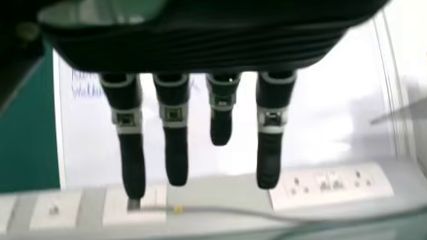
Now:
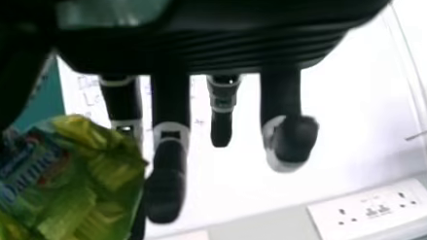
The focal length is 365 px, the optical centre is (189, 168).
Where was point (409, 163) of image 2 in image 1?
[374, 149]
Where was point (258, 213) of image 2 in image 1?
[218, 174]
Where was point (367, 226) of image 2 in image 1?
[318, 198]
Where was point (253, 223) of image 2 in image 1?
[211, 182]
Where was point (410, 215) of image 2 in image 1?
[364, 194]
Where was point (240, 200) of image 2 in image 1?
[203, 160]
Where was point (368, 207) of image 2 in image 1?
[322, 181]
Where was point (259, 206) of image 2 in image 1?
[220, 168]
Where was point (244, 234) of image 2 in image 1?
[201, 190]
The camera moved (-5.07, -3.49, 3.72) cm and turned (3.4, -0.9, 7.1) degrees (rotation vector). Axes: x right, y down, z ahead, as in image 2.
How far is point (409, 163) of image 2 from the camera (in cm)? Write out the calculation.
In image 1: (374, 149)
Lens distortion: too large to triangulate
Estimated depth ≈ 63.0 cm
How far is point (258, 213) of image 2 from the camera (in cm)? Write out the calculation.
In image 1: (218, 174)
Lens distortion: small
With the camera's turn undone = (218, 174) rotated by (-3.4, 0.9, -7.1) degrees = (226, 192)
Shift in x = 226 - 258 = -32 px
Pixels from centre = 226 - 189 = 37 px
Depth = (focal length · move right - pixels from centre · move ahead) / shift = (365 · (-5.07) - 37 · 3.72) / (-32) = (-1850.55 - 137.64) / (-32) = -1988.19 / (-32) = 62.1 cm
